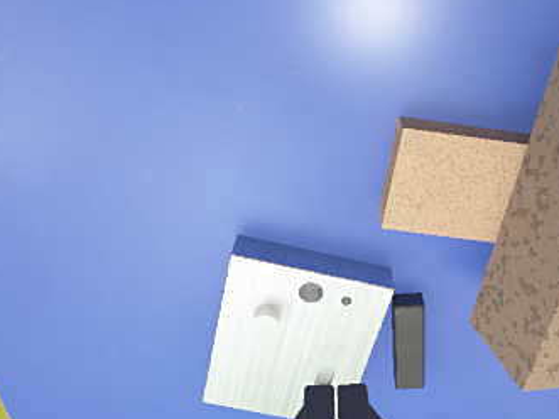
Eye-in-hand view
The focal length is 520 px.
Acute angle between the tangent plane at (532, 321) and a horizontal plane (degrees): 75
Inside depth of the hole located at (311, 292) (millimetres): 10
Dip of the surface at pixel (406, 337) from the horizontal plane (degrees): 0
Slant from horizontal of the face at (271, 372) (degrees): 0
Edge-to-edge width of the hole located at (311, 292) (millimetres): 12
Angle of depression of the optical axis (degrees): 63
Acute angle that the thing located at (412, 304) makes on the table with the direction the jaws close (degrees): 88
